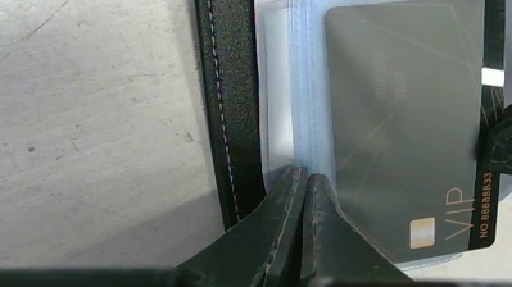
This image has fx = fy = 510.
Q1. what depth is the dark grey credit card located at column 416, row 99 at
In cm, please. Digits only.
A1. 15.0

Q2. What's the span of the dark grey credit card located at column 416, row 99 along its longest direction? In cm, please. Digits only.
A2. 8.1

